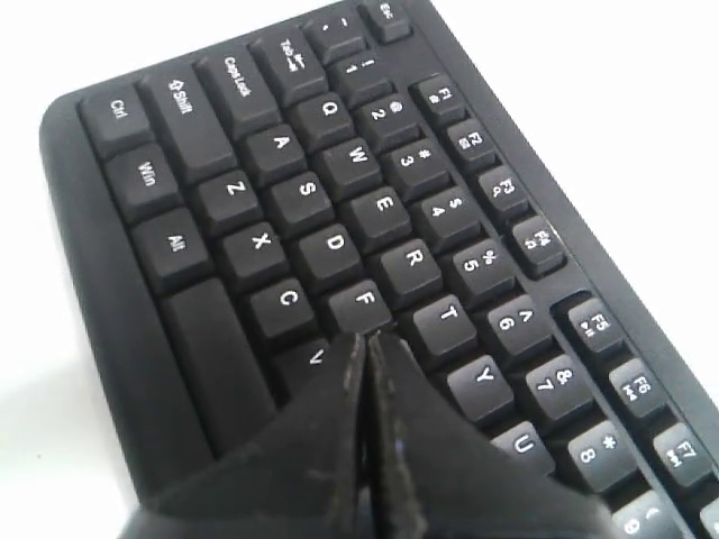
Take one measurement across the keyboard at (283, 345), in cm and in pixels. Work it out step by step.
Physical size ≈ 14.6 cm
Opposite edges: (108, 399), (601, 247)
Size in pixels = √((601 − 108)² + (399 − 247)²) = 516 px
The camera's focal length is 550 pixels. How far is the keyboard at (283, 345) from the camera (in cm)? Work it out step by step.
Distance = focal length × physical size ÷ size in pixels = 550 × 14.6 ÷ 516 = 15.6 cm
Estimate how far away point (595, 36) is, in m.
0.228
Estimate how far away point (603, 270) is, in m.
0.165
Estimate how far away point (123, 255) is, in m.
0.157
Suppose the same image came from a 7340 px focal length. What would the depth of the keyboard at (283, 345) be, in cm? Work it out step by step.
Distance = focal length × physical size ÷ size in pixels = 7340 × 14.6 ÷ 516 = 207.7 cm
